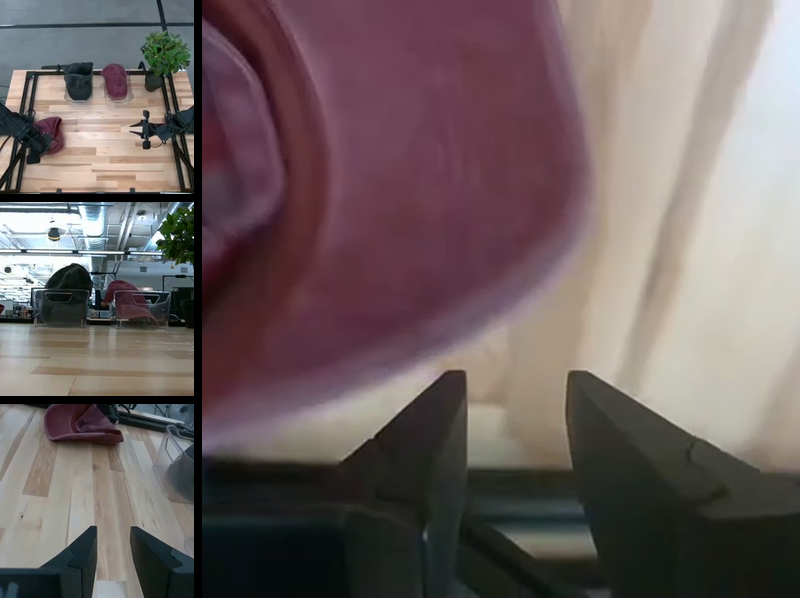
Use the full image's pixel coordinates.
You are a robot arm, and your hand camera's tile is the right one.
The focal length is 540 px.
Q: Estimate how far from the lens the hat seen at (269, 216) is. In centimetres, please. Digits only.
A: 15.5
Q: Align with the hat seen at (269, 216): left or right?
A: left
